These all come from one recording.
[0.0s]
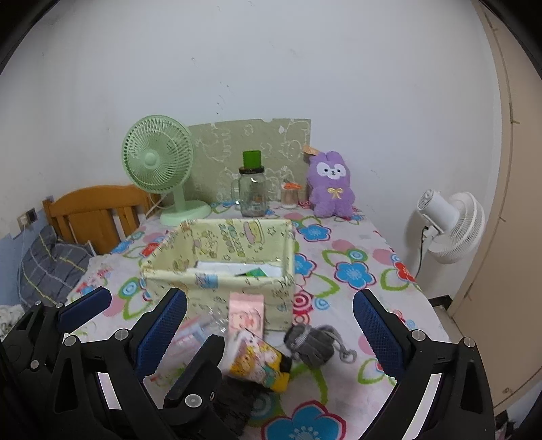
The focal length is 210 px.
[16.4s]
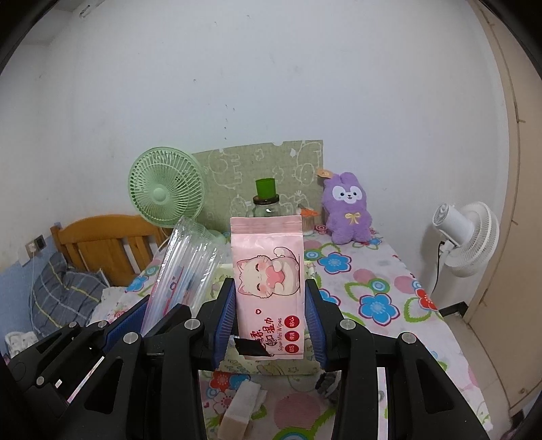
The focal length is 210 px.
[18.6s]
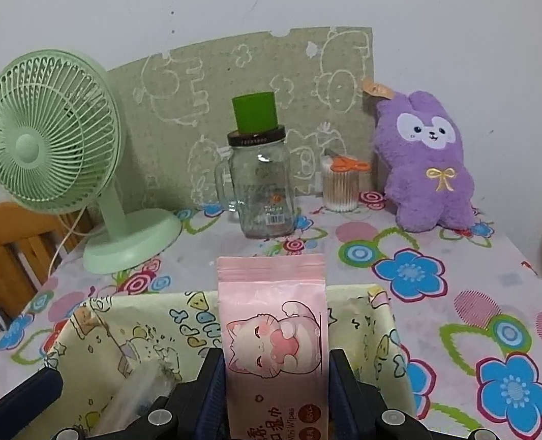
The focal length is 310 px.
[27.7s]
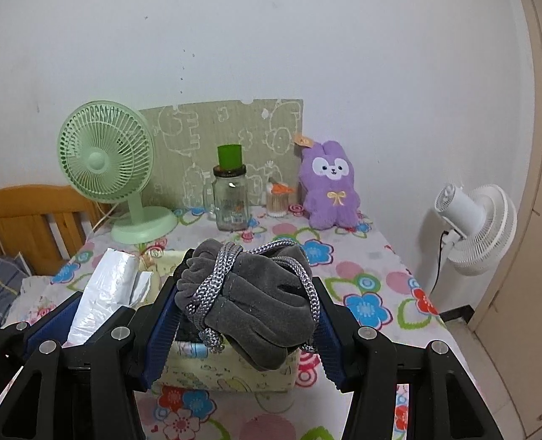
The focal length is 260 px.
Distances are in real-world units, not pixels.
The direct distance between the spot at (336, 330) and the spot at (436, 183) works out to 0.857 m.
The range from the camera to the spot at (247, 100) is 0.590 m.
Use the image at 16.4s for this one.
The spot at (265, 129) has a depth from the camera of 0.588 m.
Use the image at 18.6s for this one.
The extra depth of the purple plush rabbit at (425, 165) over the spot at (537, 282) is 0.109 m.
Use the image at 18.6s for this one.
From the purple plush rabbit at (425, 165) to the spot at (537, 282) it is 0.206 m.
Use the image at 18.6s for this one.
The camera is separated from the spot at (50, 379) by 0.125 m.
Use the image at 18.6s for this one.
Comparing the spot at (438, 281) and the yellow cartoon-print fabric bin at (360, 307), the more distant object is the spot at (438, 281).
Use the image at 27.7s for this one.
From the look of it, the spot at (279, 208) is 0.638 m from the camera.
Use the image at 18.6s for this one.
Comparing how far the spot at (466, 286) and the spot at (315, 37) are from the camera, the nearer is the spot at (466, 286).
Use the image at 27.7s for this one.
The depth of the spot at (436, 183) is 0.733 m.
